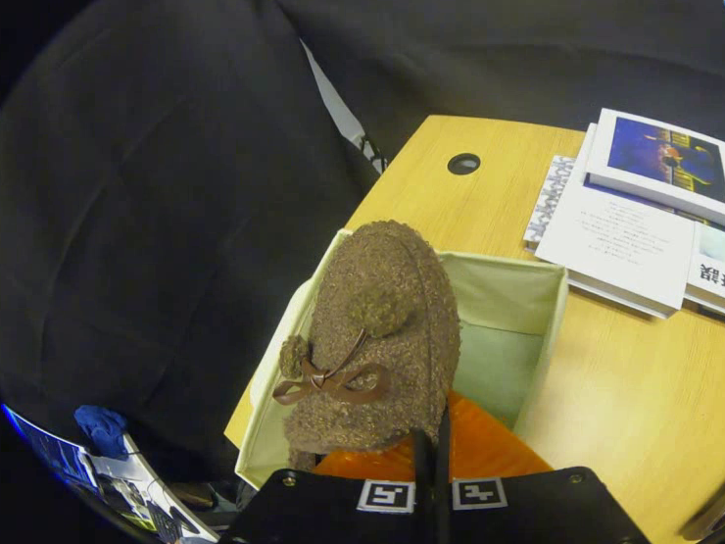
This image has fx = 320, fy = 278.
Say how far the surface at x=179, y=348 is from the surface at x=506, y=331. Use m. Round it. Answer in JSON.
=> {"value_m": 0.78}
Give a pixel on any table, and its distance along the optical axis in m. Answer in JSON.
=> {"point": [659, 403], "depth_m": 0.18}
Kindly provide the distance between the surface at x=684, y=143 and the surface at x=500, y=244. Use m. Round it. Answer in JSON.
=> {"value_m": 0.31}
